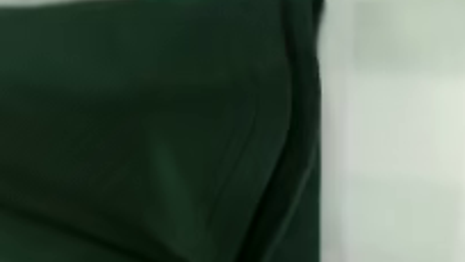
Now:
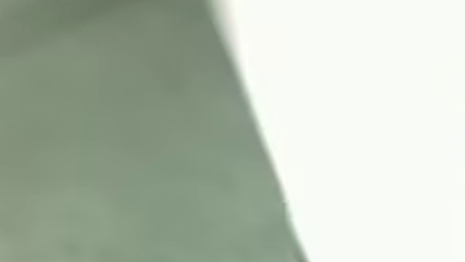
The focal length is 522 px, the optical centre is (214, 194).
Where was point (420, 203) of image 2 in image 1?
out of view
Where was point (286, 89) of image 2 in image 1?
out of view
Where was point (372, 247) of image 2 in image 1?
out of view
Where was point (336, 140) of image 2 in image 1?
out of view
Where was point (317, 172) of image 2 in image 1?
out of view
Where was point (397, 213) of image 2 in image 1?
out of view
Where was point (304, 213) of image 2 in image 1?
out of view
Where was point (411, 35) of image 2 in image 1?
out of view
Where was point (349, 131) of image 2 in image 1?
out of view
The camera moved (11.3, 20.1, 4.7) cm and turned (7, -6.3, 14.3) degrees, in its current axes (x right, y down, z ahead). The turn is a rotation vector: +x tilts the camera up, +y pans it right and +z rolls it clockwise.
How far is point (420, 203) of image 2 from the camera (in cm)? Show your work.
Same point in image 1: out of view, so can't triangulate
Depth ~ 23.2 cm
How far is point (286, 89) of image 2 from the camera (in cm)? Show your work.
Same point in image 1: out of view, so can't triangulate
Depth ~ 23.1 cm
